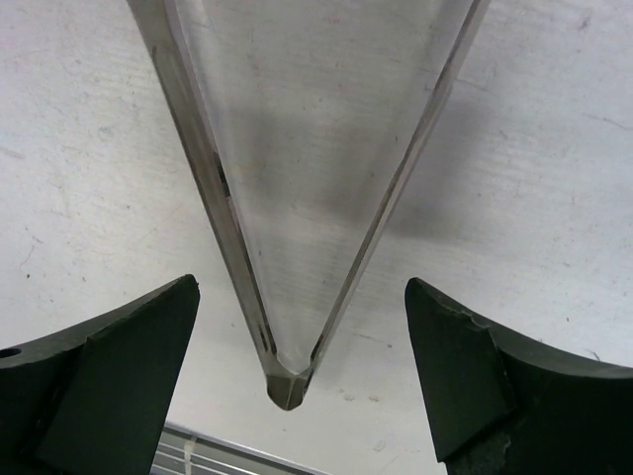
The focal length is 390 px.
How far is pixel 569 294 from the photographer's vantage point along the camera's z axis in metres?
0.169

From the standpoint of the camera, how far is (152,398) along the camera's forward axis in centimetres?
11.2

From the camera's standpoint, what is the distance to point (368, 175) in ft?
0.521

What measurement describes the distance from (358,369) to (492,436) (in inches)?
5.97

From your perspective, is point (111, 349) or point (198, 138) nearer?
point (111, 349)

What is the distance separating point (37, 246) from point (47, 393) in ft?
0.658

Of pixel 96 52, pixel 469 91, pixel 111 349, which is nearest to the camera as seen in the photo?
pixel 111 349

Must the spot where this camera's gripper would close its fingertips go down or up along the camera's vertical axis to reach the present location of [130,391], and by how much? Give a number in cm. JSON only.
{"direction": "down", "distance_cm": 2.1}

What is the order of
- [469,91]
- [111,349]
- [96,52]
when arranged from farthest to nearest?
[96,52], [469,91], [111,349]

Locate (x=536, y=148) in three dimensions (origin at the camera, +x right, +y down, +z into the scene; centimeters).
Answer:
(8.0, -3.4, 13.9)

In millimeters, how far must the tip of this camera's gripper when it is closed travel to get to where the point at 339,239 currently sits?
39

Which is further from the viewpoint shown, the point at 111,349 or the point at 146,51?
the point at 146,51

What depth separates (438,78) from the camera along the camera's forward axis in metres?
0.134

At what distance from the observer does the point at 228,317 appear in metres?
0.225

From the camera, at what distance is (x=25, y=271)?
9.58 inches

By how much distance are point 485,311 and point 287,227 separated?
0.102 metres

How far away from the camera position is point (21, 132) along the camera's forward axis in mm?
184

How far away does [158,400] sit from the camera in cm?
11.6

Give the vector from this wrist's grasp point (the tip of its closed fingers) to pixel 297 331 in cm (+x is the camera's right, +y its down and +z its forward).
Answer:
(-0.5, 3.3, 7.0)

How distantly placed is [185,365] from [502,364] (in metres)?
0.233

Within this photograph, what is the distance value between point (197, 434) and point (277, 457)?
69 millimetres

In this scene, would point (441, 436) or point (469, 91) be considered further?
point (469, 91)

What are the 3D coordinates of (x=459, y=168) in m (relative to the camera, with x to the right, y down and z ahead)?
(0.055, -0.029, 0.149)

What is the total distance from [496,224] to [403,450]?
182 mm

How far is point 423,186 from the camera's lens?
0.157 metres

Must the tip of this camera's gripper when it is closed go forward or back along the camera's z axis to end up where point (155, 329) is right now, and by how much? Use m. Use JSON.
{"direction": "back", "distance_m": 0.036}

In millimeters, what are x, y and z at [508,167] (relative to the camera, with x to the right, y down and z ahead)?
(72, -29, 145)
